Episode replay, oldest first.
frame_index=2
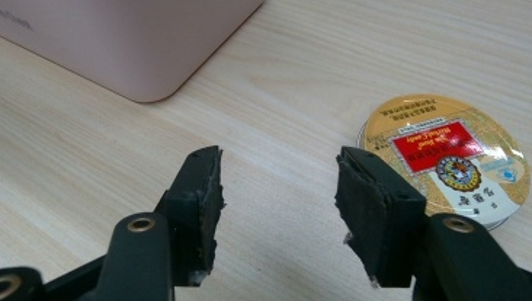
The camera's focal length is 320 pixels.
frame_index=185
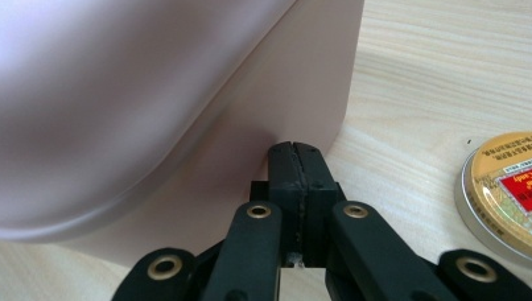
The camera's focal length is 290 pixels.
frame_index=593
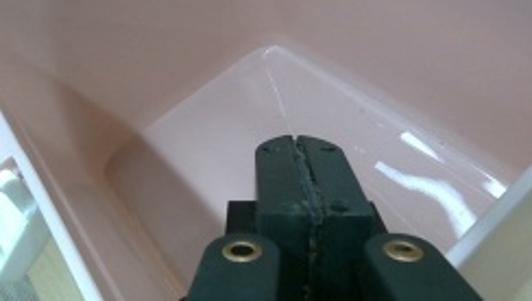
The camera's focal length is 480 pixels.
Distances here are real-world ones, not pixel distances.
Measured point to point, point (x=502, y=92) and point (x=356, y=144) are 7.8 centimetres apart.
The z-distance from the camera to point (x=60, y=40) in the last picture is 23.2 centimetres.
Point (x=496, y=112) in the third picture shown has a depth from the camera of 20.2 centimetres.
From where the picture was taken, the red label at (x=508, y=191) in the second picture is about 14.1 centimetres away.
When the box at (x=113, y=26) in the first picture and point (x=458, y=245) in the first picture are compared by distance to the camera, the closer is point (x=458, y=245) in the first picture.
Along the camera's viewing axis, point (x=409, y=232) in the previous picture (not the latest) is 15.9 centimetres out.
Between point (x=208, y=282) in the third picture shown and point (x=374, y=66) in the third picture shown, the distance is 21.3 centimetres.
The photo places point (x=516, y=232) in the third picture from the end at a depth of 14.8 centimetres.
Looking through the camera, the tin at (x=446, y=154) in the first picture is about 14.3 centimetres away.
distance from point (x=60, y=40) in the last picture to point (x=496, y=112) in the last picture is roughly 20.6 centimetres
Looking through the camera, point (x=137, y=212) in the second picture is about 7.0 centimetres away.
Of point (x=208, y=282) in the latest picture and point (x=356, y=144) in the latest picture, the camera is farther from point (x=356, y=144) in the latest picture.
